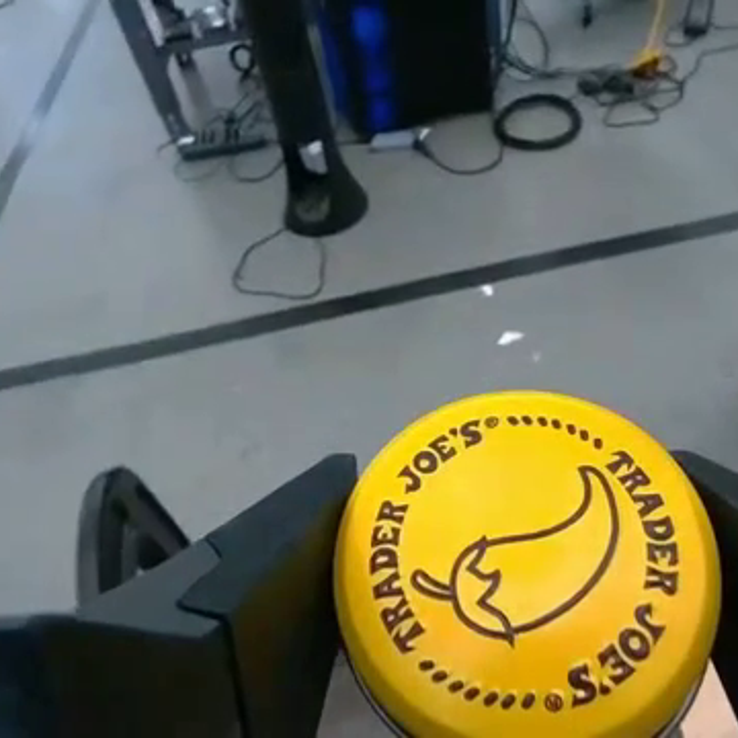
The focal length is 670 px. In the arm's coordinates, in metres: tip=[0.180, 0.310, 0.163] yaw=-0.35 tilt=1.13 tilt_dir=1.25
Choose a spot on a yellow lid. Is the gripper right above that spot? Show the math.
Yellow lid: pixel (529, 560)
Going straight down, the gripper lands at: (503, 491)
Offset right in the picture ≈ 0.002 m
Offset up in the picture ≈ -0.025 m
Picture right, in the arm's axes = (cos(yaw), sin(yaw)) = (cos(-0.35), sin(-0.35)) = (0.939, -0.343)
Picture up, in the arm's axes = (-sin(yaw), cos(yaw)) = (0.343, 0.939)
Move = offset right · picture right + offset up · picture up = 0.002 · (0.939, -0.343) + (-0.025) · (0.343, 0.939) = (-0.007, -0.024) m
Goal = tip + move = (0.180, 0.310) + (-0.007, -0.024) = (0.173, 0.286) m
Distance to move = √((-0.007)² + (-0.024)²) = 0.025 m
Lined up (within 0.02 m)? 0.025 ≥ 0.02, so no
